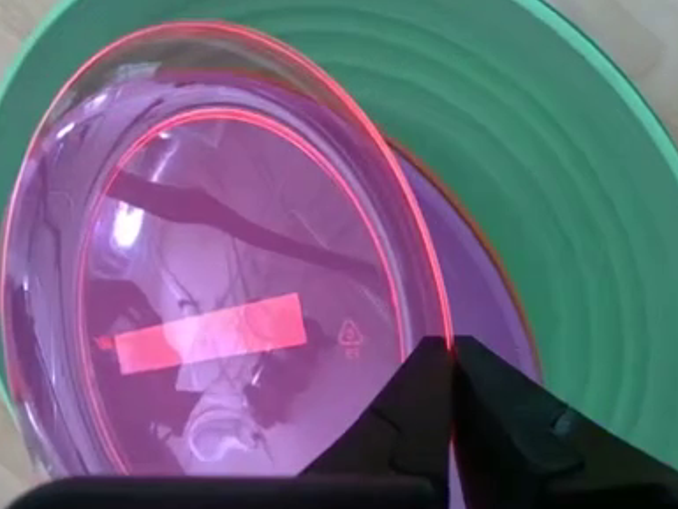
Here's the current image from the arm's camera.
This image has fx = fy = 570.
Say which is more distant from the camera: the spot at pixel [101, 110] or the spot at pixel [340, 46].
spot at pixel [340, 46]

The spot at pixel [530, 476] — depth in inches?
2.3

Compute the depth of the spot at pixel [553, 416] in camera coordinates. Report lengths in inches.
2.7

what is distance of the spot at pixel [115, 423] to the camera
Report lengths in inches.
5.8

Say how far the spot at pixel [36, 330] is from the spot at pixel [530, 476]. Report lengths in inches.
5.5

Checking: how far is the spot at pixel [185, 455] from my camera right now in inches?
5.6

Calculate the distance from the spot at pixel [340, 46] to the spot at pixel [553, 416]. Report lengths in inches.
5.3

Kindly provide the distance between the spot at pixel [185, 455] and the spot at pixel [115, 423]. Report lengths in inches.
0.8

